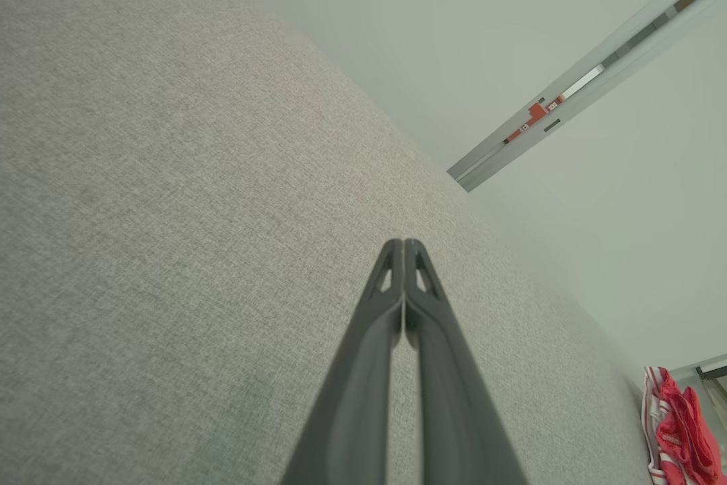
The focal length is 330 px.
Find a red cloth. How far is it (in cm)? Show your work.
Pixel: (684, 436)
Edge pixels: (656, 437), (705, 422)
Size in pixels = √((705 − 656)² + (437 − 422)²) = 51 px
Actual size ≈ 6.2 cm
Distance = focal length × actual size / size in pixels = 330 × 6.2 / 51 = 40.1 cm
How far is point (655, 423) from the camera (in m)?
0.41
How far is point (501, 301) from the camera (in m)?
0.33
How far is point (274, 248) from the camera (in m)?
0.19
